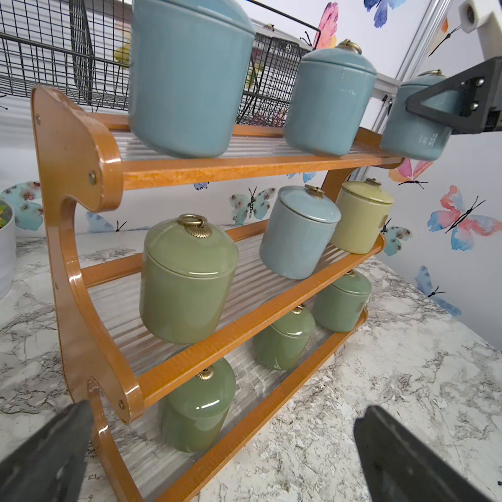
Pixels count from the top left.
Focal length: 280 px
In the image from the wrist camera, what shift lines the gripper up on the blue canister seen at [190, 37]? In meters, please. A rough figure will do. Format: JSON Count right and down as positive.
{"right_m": -0.02, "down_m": -0.12}
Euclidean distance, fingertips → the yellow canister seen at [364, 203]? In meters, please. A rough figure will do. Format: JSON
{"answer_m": 0.39}
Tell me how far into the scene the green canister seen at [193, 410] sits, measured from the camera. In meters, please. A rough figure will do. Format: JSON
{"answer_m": 0.26}
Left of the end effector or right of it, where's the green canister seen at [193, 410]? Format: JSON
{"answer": "left"}
